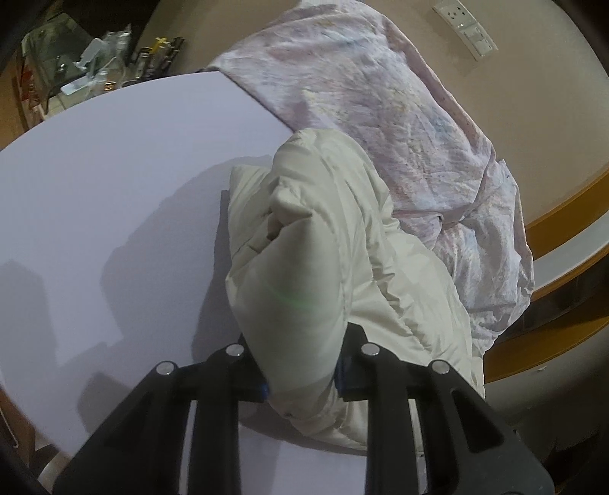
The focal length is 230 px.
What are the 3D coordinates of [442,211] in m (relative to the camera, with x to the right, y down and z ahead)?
(0.299, -0.081, 0.438)

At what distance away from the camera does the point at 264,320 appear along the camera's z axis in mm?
68

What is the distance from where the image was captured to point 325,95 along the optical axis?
1.094 feet

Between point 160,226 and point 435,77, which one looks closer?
point 160,226

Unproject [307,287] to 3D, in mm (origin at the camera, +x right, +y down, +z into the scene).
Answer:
(1, 11, 68)

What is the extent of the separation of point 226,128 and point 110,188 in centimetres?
16.7

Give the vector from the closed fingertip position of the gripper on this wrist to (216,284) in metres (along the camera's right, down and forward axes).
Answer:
(-0.067, -0.007, 0.042)

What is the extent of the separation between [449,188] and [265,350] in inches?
19.73

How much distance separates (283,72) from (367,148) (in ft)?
0.664

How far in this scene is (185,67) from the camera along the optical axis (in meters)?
0.510

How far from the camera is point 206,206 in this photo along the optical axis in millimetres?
193

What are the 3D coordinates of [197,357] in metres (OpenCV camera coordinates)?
(-0.073, 0.075, 0.138)

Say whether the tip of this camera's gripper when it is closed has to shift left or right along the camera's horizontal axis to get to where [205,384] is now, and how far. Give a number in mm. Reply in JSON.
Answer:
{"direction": "left", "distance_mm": 30}

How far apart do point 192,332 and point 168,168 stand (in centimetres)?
14.2

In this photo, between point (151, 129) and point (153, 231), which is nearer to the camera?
point (153, 231)

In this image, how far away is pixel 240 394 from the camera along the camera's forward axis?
2.50 inches

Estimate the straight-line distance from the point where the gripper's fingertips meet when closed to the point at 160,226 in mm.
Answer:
124

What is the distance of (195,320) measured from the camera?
0.149 meters

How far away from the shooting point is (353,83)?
1.062 ft

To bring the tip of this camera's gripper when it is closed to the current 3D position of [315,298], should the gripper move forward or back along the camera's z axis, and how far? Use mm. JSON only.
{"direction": "back", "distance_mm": 62}

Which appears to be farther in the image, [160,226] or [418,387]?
[160,226]

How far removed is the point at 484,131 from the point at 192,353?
2.309 feet

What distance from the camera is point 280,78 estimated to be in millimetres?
319

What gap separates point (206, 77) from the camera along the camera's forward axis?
26.9 centimetres

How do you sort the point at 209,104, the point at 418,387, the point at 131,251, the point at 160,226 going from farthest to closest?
1. the point at 209,104
2. the point at 160,226
3. the point at 131,251
4. the point at 418,387

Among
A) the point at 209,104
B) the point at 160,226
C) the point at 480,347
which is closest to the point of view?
the point at 160,226

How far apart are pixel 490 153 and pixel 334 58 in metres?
0.413
